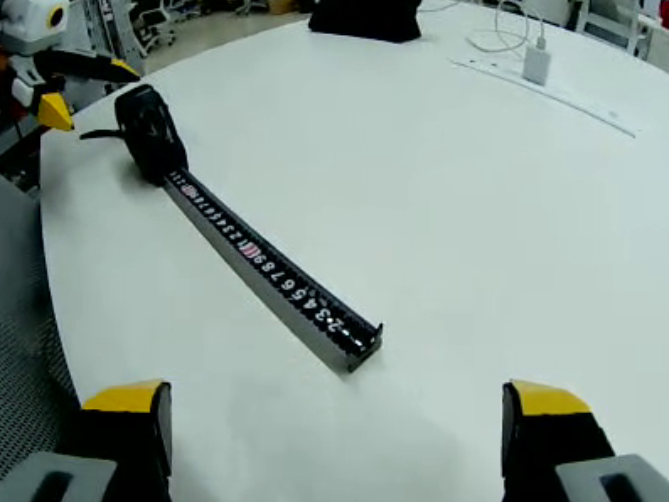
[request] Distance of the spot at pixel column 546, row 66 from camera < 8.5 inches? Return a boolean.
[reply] false
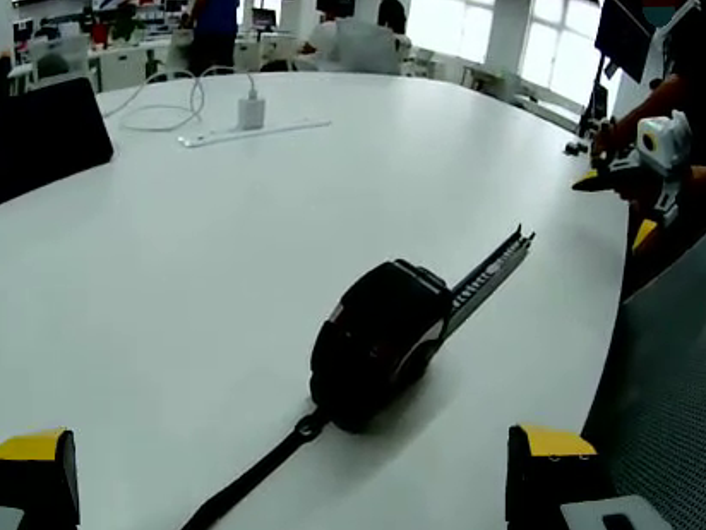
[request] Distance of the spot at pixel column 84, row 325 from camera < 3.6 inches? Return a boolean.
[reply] false
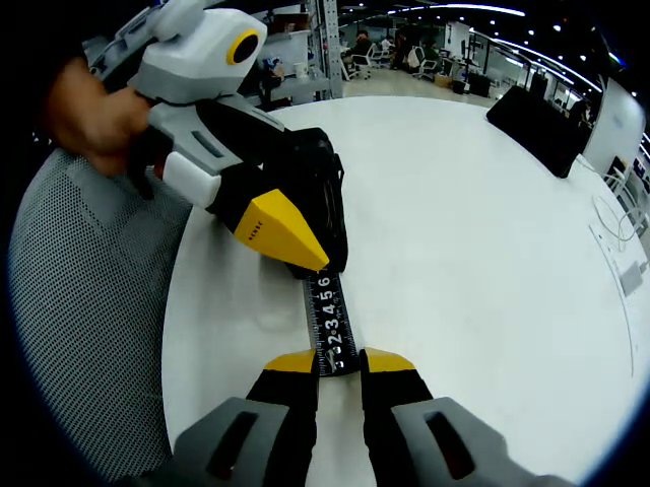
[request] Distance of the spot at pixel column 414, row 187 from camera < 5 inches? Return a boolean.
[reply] false
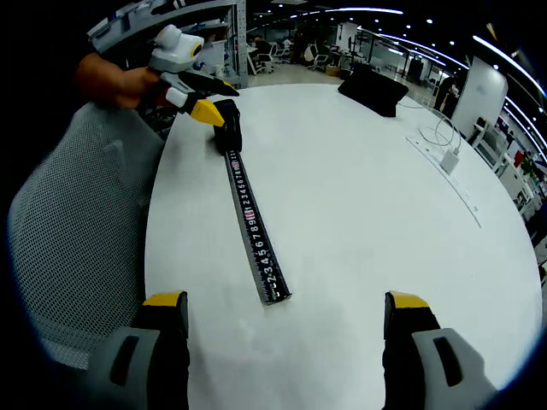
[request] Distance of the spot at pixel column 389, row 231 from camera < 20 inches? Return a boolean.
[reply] true
